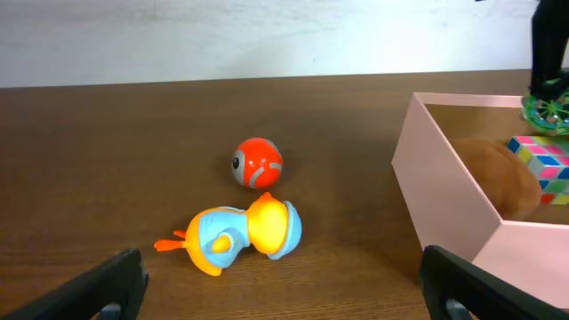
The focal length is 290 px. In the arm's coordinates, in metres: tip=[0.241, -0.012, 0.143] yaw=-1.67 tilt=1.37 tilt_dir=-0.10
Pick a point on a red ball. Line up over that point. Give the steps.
Red ball: pixel (258, 158)
Where the gripper would land: below the picture
Error right in the picture: about -0.028 m
Error up in the picture: about 0.193 m
Picture right, in the arm's axes = (cos(yaw), sin(yaw)) = (cos(-1.67), sin(-1.67)) = (-0.099, -0.995)
Picture up, in the arm's axes = (-sin(yaw), cos(yaw)) = (0.995, -0.099)
Move = error right * picture right + error up * picture up = -0.028 * (-0.099, -0.995) + 0.193 * (0.995, -0.099) = (0.195, 0.009) m
Goal = tip + move = (0.241, -0.012) + (0.195, 0.009) = (0.436, -0.003) m
Distance to move = sqrt(0.195^2 + 0.009^2) = 0.195 m
Lined up already (within 0.02 m)? 0.195 >= 0.02, so no
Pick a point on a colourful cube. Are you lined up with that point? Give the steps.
Colourful cube: pixel (542, 151)
Where the gripper would land: below the picture
Error right in the picture: about 0.281 m
Error up in the picture: about 0.198 m
Picture right, in the arm's axes = (cos(yaw), sin(yaw)) = (cos(-1.67), sin(-1.67)) = (-0.099, -0.995)
Picture up, in the arm's axes = (-sin(yaw), cos(yaw)) = (0.995, -0.099)
Move = error right * picture right + error up * picture up = 0.281 * (-0.099, -0.995) + 0.198 * (0.995, -0.099) = (0.169, -0.299) m
Goal = tip + move = (0.241, -0.012) + (0.169, -0.299) = (0.410, -0.311) m
Distance to move = sqrt(0.169^2 + (-0.299)^2) = 0.343 m
Lined up (within 0.02 m)? 0.343 >= 0.02, so no
